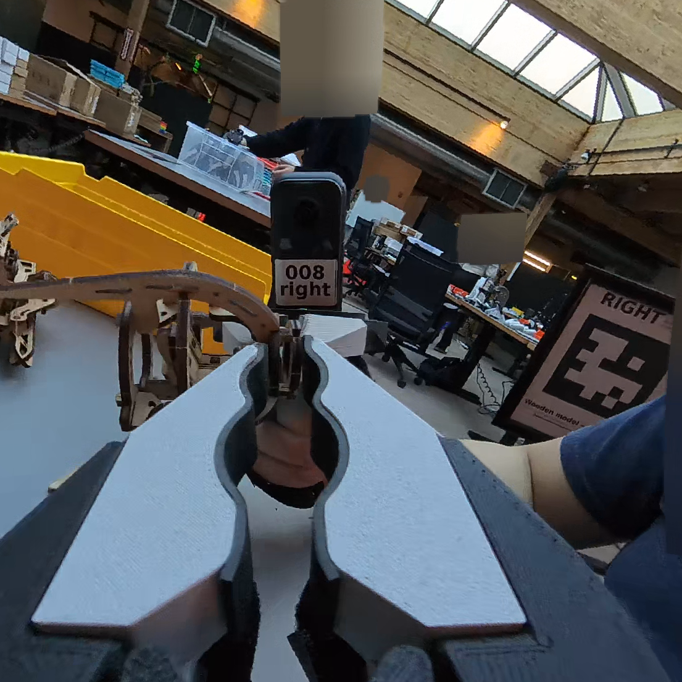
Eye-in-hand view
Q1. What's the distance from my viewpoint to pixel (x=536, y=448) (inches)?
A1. 19.0

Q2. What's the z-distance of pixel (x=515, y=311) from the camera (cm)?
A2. 474.6

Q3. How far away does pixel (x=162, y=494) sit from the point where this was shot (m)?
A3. 0.079

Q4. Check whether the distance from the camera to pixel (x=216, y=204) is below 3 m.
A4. Yes.

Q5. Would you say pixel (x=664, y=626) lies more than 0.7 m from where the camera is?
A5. No.

